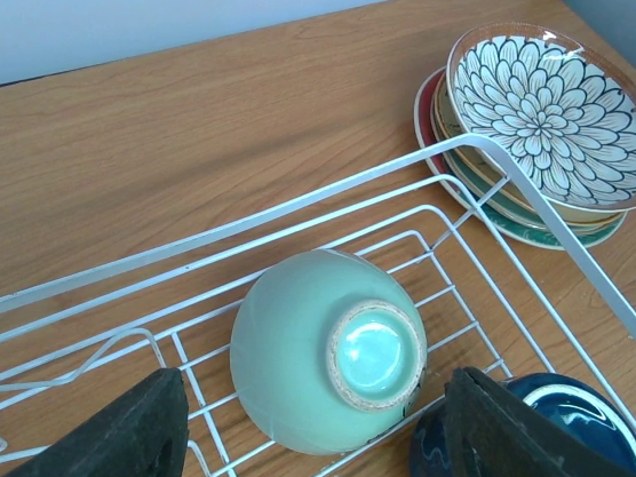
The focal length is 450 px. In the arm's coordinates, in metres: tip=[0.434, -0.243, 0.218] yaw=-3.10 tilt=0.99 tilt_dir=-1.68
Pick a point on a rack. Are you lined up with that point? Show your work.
Rack: pixel (397, 243)
Where the gripper would land if lowered vertically: (240, 461)
Error right in the image ≈ 0.112 m
Error up in the image ≈ 0.160 m
Image right, in the arm's axes = (cos(yaw), sin(yaw)) = (cos(-3.10), sin(-3.10)) = (-0.999, -0.042)
Image up, in the arm's axes = (-sin(yaw), cos(yaw)) = (0.042, -0.999)
Move = error right × image right + error up × image up = 0.112 × (-0.999, -0.042) + 0.160 × (0.042, -0.999) = (-0.105, -0.165) m
Target = tip + move = (0.434, -0.243) + (-0.105, -0.165) = (0.329, -0.408) m
Distance to move = √((-0.105)² + (-0.165)²) = 0.196 m
Lined up (within 0.02 m)? 0.196 ≥ 0.02, so no
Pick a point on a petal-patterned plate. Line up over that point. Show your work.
Petal-patterned plate: pixel (530, 88)
Where the gripper would land if lowered vertically: (240, 461)
Error right in the image ≈ 0.241 m
Error up in the image ≈ 0.316 m
Image right, in the arm's axes = (cos(yaw), sin(yaw)) = (cos(-3.10), sin(-3.10)) = (-0.999, -0.042)
Image up, in the arm's axes = (-sin(yaw), cos(yaw)) = (0.042, -0.999)
Move = error right × image right + error up × image up = 0.241 × (-0.999, -0.042) + 0.316 × (0.042, -0.999) = (-0.227, -0.326) m
Target = tip + move = (0.434, -0.243) + (-0.227, -0.326) = (0.207, -0.569) m
Distance to move = √((-0.227)² + (-0.326)²) = 0.397 m
Lined up before the move (within 0.02 m)? 0.397 ≥ 0.02, so no
